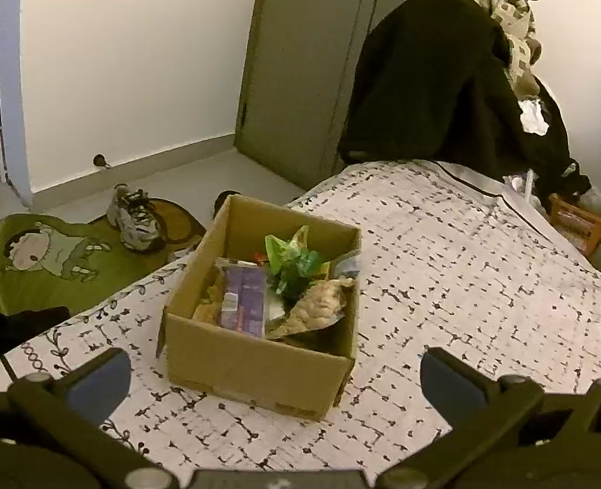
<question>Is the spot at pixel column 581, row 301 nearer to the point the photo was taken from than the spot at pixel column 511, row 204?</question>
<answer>yes</answer>
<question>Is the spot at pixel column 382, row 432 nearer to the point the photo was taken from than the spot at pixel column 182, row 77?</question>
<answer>yes</answer>
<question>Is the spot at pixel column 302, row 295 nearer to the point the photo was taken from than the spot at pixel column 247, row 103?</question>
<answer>yes</answer>
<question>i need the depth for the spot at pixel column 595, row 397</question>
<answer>The spot at pixel column 595, row 397 appears at a camera distance of 0.074 m.</answer>
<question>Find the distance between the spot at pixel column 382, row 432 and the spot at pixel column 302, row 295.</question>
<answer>The segment joining the spot at pixel column 382, row 432 and the spot at pixel column 302, row 295 has a length of 0.160 m.</answer>
